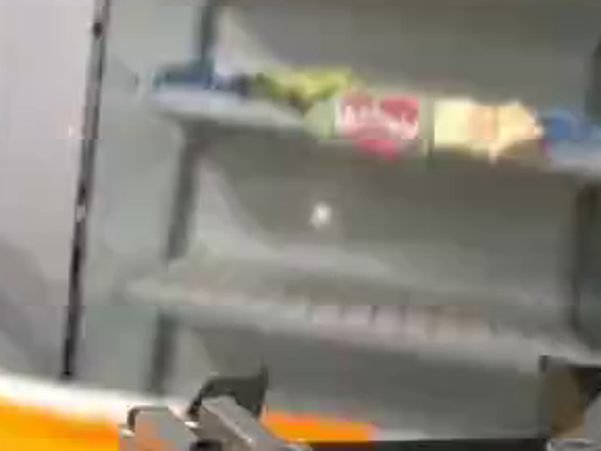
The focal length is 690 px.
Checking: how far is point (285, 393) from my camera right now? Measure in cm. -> Somewhere near 167.4 centimeters.
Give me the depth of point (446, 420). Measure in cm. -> Depth: 159.3 centimeters.
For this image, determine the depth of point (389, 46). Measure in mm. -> I'd say 1555 millimeters.
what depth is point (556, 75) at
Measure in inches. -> About 58.9 inches.
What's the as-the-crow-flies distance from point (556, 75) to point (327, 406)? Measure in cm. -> Straight line: 94.2 centimeters.
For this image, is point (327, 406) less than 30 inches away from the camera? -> no
